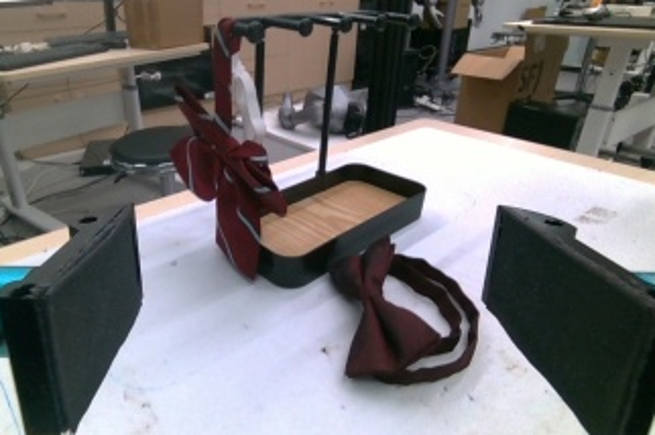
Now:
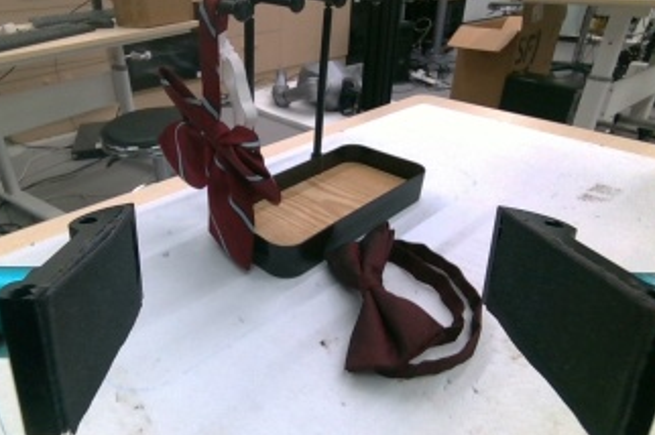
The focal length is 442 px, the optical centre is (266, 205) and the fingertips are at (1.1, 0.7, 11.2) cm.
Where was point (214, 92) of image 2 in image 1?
[226, 109]
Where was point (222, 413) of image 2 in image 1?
[226, 413]
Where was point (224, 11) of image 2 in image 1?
[238, 33]
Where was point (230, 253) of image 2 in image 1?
[236, 263]
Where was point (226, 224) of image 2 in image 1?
[233, 235]
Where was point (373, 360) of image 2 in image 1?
[372, 365]
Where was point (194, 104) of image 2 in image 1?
[206, 120]
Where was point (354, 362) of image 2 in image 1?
[354, 367]
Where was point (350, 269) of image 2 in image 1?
[352, 280]
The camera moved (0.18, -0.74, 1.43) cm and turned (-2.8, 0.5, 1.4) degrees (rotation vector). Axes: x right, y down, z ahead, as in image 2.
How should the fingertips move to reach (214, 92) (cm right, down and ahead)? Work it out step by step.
Same point in image 1: (226, 109)
Lens distortion: small
With the camera's turn undone = (226, 109) rotated by (2.8, -0.5, -1.4) degrees = (219, 87)
Parallax in x = 219 - 214 = 5 px, too small to triangulate
Depth ≈ 30.1 cm
Right of the camera = (x - centre x) · depth / focal length = (214 - 266) · 30.1 / 442 = -3.5 cm
Down from the camera = (y - centre y) · depth / focal length = (92 - 205) · 30.1 / 442 = -7.7 cm
From the fingertips = (right, down, depth) - fingertips = (-3.5, -7.7, 30.1) - (1.1, 0.7, 11.2) = (-4.6, -8.4, 18.9) cm
Between the fingers? no
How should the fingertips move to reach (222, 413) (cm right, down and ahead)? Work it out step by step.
Same point in image 1: (226, 413)
Lens distortion: small
With the camera's turn undone = (226, 413) rotated by (2.8, -0.5, -1.4) degrees = (228, 388)
Parallax in y = 388 - 413 = -25 px
Pixels from centre = 388 - 205 = 183 px
Depth = (focal length · move down - pixels from centre · move ahead) / parallax = (442 · (-0.74) - 183 · 1.43) / (-25) = (-327.08 - 261.69) / (-25) = -588.77 / (-25) = 23.6 cm
Right of the camera = (x - centre x) · depth / focal length = (222 - 266) · 23.6 / 442 = -2.3 cm
Down from the camera = (y - centre y) · depth / focal length = (413 - 205) · 23.6 / 442 = 11.1 cm
From the fingertips = (right, down, depth) - fingertips = (-2.3, 11.1, 23.6) - (1.1, 0.7, 11.2) = (-3.4, 10.4, 12.4) cm
Between the fingers? no
